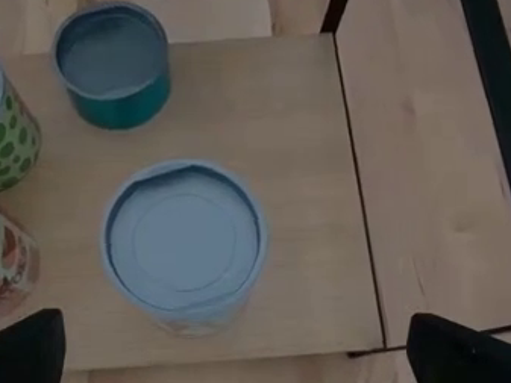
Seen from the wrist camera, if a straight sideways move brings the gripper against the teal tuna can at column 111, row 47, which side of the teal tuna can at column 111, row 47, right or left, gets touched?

right

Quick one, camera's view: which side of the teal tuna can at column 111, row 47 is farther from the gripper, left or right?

left

